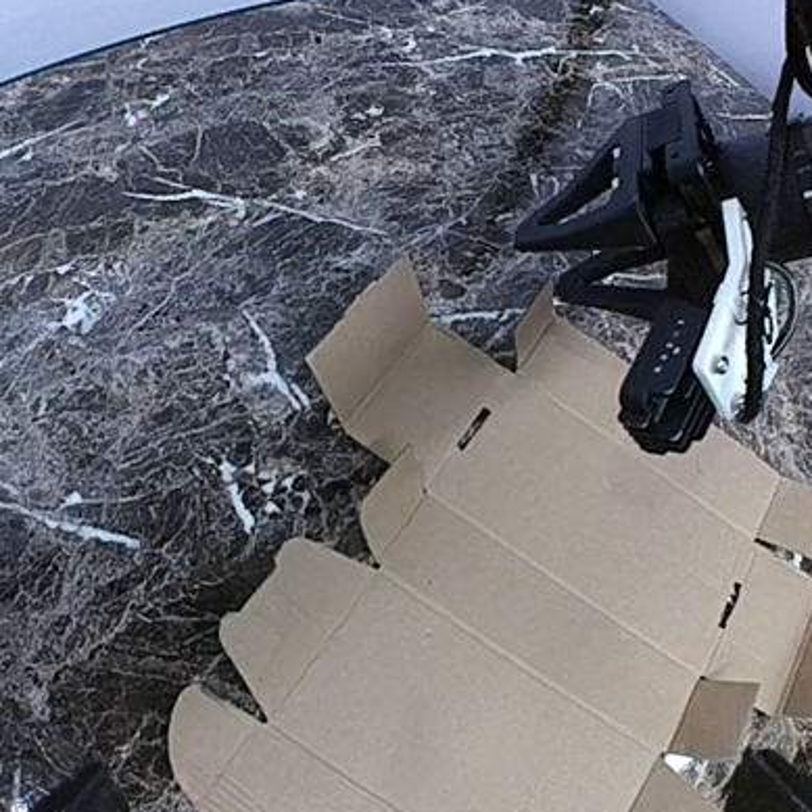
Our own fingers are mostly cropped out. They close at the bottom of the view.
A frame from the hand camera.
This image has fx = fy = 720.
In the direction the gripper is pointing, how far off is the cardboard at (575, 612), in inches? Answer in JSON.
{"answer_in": 8.6}

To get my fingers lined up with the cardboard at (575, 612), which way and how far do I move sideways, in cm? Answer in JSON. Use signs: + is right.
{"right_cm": 7.6}

